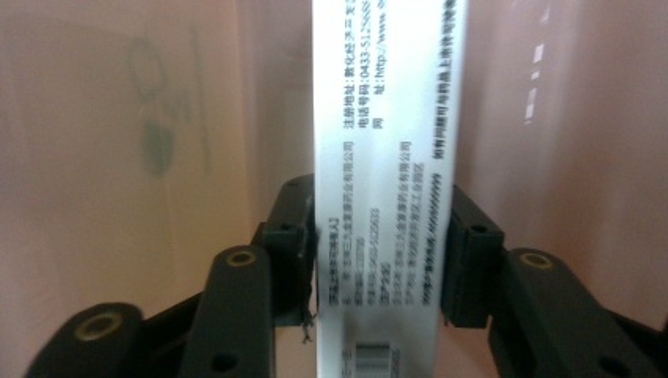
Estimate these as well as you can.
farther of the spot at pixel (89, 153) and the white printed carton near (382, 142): The spot at pixel (89, 153).
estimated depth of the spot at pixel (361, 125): 7 centimeters.
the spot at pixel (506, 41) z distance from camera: 14 centimeters.
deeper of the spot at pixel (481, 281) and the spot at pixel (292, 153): The spot at pixel (292, 153).
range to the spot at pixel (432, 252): 8 centimeters.
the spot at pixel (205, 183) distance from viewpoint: 18 centimeters.
